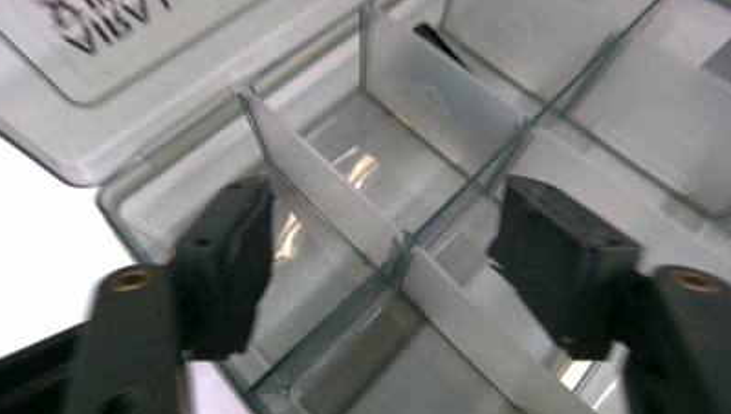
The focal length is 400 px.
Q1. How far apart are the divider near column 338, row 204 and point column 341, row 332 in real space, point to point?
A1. It comes to 40 mm.

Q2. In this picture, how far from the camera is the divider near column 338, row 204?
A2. Around 118 mm.

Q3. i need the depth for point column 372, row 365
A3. I'd estimate 122 mm.

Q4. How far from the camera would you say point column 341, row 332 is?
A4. 122 mm or so.

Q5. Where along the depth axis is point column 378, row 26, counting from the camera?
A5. That's 127 mm.

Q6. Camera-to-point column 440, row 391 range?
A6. About 119 mm from the camera.

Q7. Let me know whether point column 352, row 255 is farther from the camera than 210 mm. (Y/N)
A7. N.

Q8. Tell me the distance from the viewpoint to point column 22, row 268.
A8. Maybe 135 mm.

